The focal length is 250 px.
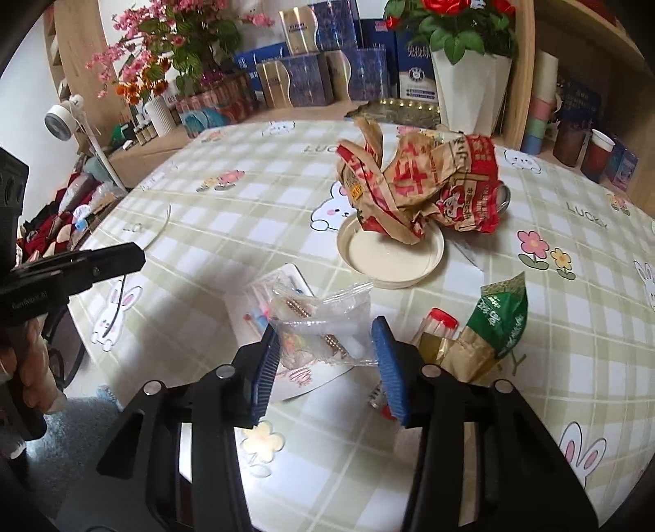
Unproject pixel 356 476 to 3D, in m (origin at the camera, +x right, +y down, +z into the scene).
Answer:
(0.018, 0.131, 0.112)

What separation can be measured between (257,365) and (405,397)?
0.051m

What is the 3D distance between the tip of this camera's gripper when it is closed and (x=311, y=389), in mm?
56

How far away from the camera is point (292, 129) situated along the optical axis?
44.4cm

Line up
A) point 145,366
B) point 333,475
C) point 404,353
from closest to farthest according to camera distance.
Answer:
point 404,353 < point 333,475 < point 145,366

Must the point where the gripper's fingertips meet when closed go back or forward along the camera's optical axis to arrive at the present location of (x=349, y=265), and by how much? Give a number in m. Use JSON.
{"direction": "forward", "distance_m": 0.080}

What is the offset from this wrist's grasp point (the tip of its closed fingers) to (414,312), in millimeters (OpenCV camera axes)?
(64, 1, 50)

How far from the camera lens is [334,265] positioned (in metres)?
0.218

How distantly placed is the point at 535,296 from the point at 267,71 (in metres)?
0.827

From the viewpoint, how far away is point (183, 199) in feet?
1.122

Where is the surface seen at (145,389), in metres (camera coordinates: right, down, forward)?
(-0.060, 0.042, 0.059)

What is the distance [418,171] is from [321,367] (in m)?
0.154

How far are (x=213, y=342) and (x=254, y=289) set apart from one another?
5.8 cm

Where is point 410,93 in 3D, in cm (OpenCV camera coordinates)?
(23.6, -48.3, 57.7)

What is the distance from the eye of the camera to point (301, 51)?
20.98 inches

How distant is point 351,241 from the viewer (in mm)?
230

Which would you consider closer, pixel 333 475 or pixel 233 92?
pixel 333 475

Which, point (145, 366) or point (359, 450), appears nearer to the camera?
point (359, 450)

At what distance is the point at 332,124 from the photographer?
1.420 ft

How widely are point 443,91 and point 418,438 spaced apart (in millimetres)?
538

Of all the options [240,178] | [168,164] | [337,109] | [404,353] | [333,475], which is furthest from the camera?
[337,109]

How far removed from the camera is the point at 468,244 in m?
0.211

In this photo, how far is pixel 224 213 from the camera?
294mm

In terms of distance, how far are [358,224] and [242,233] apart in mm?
124

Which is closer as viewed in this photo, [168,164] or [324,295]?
[324,295]

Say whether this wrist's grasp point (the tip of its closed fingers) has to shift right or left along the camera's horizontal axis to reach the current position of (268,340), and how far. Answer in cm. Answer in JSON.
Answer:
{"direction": "left", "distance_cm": 2.6}

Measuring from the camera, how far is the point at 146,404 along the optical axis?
0.052 m
